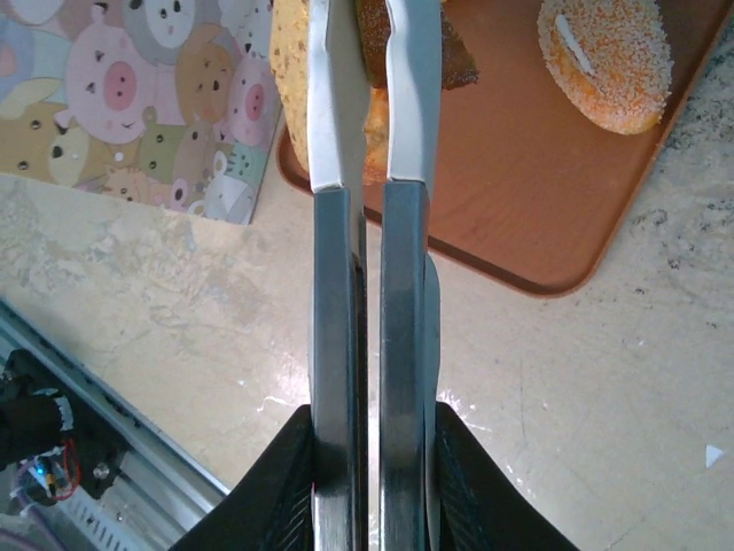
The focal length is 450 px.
Tell me the distance between the camera and the spot at (427, 185).

8.4 centimeters

When you look at this photo, can you tell me which of the two, the spot at (447, 118) or the seeded bun at (604, 57), is positioned farther away from the camera that took it?

The spot at (447, 118)

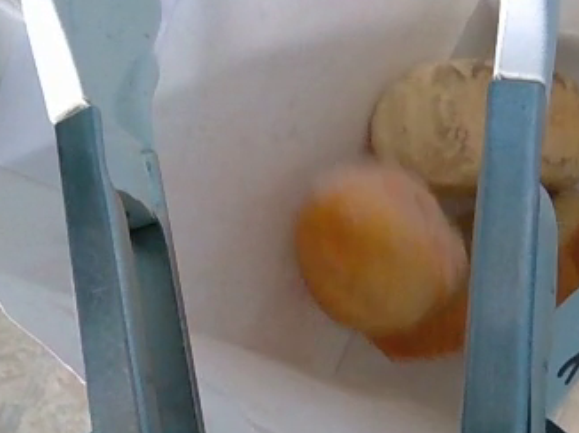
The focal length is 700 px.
Tell me the distance between the camera and the paler roll at (466, 125).

28.2 centimeters

When you look at this photo, can you tell me which of the two, the spot at (102, 89) or the spot at (535, 306), is positioned farther away from the camera that took it?

The spot at (102, 89)

